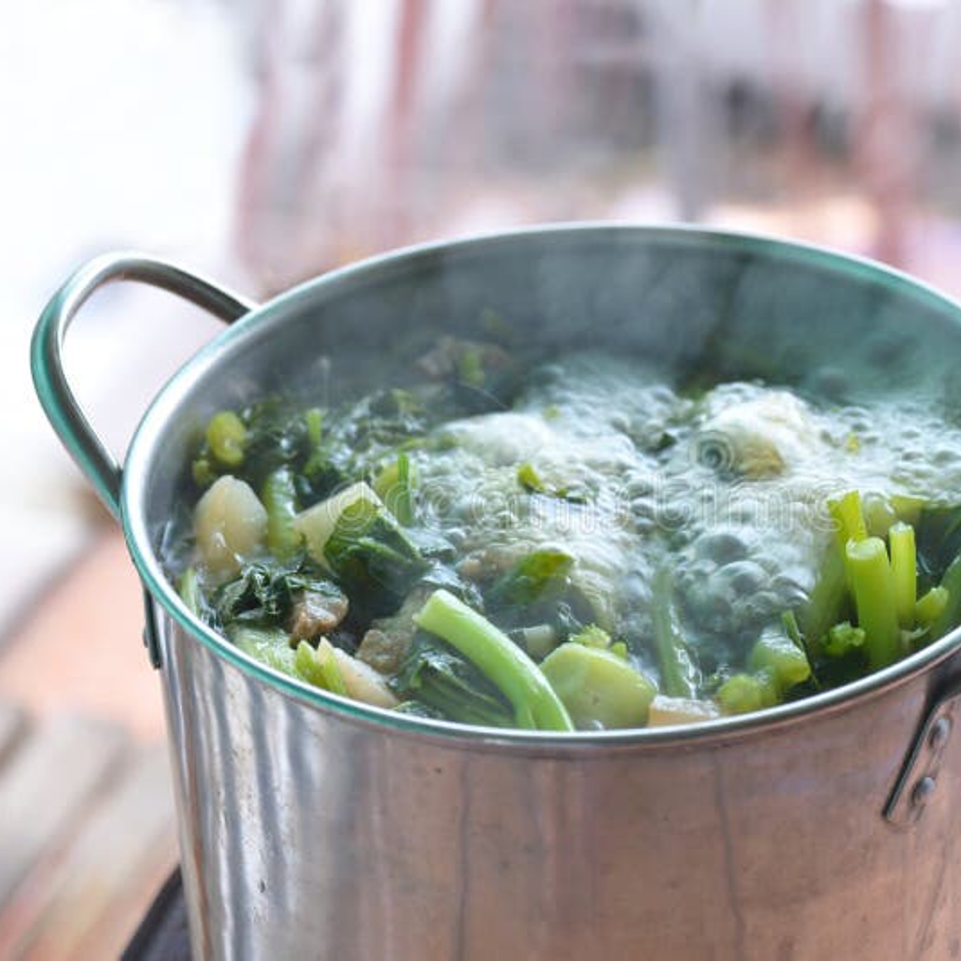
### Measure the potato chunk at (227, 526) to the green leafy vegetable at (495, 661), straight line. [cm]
10.7

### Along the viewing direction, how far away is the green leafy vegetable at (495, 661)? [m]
0.577

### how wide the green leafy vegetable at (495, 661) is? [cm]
1.0

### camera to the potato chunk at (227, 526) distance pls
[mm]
646

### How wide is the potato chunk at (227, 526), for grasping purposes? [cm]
1.9

